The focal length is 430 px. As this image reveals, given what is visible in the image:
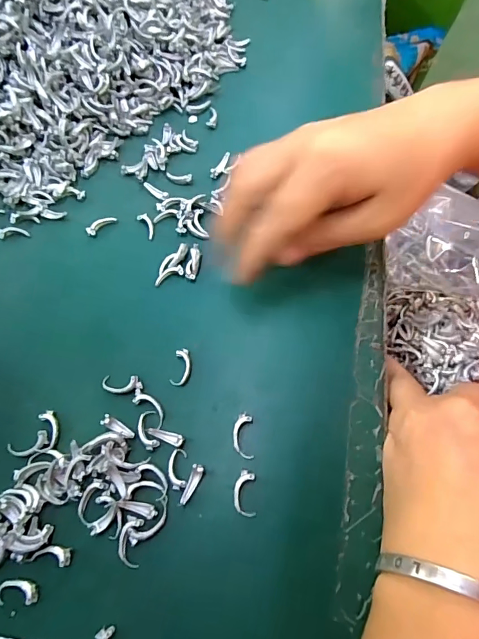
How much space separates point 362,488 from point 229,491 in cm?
6.8

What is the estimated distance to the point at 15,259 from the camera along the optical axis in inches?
11.24

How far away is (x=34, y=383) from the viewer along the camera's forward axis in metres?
0.253

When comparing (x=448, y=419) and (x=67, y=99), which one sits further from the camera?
(x=67, y=99)

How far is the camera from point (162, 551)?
215 mm

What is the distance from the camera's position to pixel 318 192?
199 millimetres

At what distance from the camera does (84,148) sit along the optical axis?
311 millimetres

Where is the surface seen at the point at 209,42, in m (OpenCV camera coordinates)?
(-0.023, -0.220, 0.332)

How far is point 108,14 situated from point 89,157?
0.347 ft

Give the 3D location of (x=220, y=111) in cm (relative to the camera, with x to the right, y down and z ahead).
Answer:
(-1.4, -16.1, 32.4)

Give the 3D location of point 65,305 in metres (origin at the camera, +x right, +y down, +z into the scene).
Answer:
(-0.109, -0.009, 0.269)

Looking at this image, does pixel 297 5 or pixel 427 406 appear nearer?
pixel 427 406

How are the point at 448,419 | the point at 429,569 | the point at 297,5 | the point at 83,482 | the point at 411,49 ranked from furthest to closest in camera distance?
the point at 411,49, the point at 297,5, the point at 83,482, the point at 448,419, the point at 429,569

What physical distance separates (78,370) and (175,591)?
127 millimetres

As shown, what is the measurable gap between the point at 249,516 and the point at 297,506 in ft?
0.080

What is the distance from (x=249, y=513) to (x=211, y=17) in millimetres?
366

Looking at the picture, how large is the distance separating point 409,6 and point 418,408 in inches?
24.54

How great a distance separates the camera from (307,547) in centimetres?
21.1

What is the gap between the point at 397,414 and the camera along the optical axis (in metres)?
0.227

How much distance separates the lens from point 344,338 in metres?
0.253

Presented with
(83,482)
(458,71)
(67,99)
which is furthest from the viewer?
(458,71)

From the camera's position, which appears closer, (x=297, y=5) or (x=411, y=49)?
(x=297, y=5)

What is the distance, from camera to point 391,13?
0.594 meters
